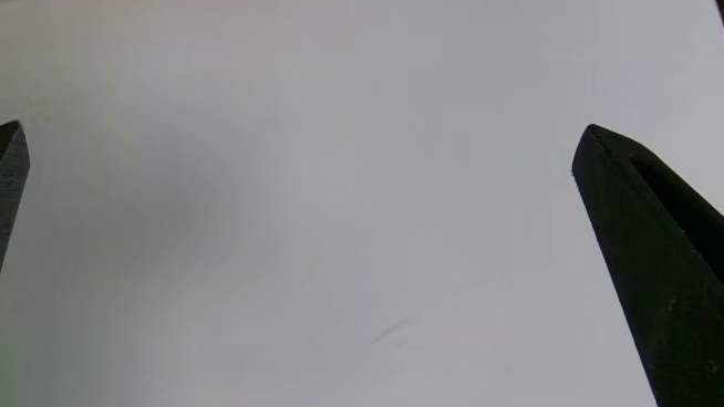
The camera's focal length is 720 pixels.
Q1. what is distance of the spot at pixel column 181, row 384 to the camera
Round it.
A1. 33 centimetres.

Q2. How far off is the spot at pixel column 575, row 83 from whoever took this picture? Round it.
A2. 39 centimetres.

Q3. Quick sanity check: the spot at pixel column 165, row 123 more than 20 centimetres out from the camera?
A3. Yes.

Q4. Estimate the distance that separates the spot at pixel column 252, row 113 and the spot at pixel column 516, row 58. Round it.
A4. 14 centimetres.

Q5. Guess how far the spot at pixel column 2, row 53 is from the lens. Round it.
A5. 35 centimetres.

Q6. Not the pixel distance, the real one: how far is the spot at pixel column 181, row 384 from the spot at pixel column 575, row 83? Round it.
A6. 25 centimetres.

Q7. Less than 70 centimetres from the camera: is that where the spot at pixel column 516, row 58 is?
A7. Yes.

